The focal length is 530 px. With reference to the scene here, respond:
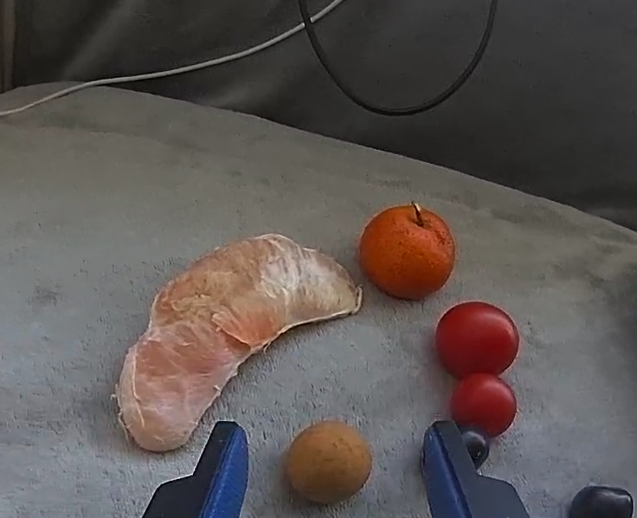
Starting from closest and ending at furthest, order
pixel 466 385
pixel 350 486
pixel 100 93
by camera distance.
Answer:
pixel 350 486, pixel 466 385, pixel 100 93

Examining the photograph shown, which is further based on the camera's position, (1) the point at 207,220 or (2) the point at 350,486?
(1) the point at 207,220

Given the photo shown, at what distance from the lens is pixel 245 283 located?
181mm

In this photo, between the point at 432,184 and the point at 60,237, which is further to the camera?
the point at 432,184

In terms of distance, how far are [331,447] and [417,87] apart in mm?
229

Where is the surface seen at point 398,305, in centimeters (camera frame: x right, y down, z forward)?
(3.4, 1.9, 22.3)

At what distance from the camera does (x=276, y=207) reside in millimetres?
245

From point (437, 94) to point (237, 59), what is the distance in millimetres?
120

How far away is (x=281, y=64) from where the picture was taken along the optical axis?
0.297 meters

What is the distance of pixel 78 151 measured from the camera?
0.781 feet

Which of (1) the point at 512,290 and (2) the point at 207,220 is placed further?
(1) the point at 512,290

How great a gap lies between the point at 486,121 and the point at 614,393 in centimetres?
18.3

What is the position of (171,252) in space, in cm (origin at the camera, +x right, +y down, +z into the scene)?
(-5.9, -0.3, 20.8)

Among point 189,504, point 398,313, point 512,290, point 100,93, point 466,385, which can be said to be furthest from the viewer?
point 100,93

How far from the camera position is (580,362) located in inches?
8.92

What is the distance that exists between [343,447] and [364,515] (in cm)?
2.6

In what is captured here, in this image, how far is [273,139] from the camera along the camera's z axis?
0.284 metres

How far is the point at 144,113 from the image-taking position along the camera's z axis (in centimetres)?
27.0

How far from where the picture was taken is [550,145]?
1.070 feet

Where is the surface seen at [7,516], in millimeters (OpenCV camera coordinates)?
(-89, 70, 119)

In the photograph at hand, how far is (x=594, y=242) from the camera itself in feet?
0.994

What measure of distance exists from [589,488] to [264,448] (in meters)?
0.118
